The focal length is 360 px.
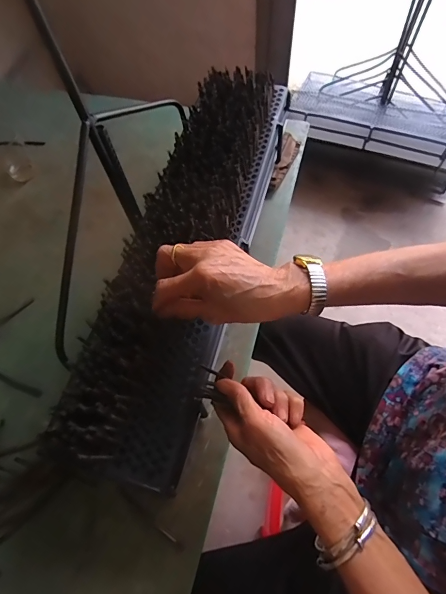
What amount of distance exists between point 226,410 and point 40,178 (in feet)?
1.760

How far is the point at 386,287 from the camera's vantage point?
35.9cm

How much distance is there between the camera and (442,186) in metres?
1.278

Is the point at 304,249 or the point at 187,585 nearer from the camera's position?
the point at 187,585

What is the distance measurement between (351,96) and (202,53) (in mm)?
735

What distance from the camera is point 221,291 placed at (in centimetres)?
32.4

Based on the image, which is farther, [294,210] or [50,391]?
[294,210]

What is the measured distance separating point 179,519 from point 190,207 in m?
0.366

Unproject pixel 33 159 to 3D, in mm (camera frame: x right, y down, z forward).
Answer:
(-348, -252, 666)

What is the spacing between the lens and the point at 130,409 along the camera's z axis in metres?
0.381

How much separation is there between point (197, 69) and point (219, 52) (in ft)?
0.469

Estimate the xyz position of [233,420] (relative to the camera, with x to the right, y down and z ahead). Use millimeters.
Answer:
(10, 116, 342)

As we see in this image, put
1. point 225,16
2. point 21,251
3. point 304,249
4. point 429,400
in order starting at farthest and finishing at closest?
point 225,16 > point 304,249 > point 21,251 > point 429,400

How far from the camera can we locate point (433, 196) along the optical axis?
1.334 m

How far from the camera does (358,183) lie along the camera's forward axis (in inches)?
58.36

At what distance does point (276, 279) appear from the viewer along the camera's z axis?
1.117 feet

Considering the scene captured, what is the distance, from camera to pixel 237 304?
33.2 centimetres

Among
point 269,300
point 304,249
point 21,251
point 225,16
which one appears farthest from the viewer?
point 225,16

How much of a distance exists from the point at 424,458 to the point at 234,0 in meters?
1.656

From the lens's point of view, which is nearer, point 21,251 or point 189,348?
point 189,348

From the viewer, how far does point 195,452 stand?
43.4 cm

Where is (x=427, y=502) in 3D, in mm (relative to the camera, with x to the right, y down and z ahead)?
(196, 196, 347)

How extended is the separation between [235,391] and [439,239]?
130.0cm
